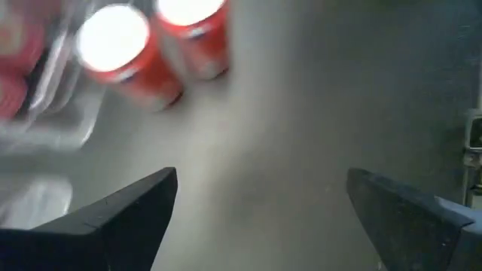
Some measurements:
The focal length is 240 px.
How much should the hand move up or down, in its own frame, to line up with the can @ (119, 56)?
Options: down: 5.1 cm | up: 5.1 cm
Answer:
up: 5.1 cm
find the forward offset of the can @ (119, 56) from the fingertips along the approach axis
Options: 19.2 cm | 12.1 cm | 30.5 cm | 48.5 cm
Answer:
12.1 cm
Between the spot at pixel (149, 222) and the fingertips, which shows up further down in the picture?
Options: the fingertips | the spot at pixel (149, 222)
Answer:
the spot at pixel (149, 222)
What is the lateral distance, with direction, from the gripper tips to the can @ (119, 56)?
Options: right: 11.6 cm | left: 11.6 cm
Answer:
left: 11.6 cm
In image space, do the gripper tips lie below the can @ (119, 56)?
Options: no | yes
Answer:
yes
